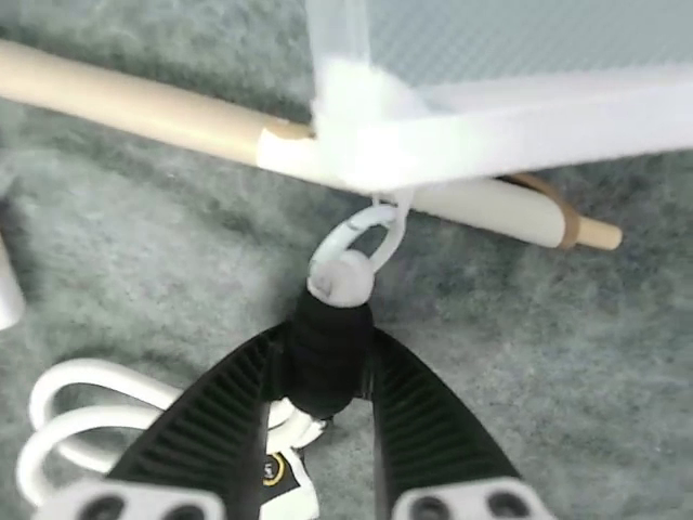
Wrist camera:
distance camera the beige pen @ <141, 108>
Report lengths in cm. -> That's 9.9 cm.
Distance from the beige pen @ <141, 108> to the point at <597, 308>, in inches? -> About 4.4 in.
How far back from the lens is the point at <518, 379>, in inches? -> Roughly 5.0 in from the viewpoint.
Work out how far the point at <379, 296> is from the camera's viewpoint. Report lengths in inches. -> Approximately 4.8 in.
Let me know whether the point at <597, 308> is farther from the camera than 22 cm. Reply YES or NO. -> NO
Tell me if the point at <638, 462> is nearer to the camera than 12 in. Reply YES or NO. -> YES
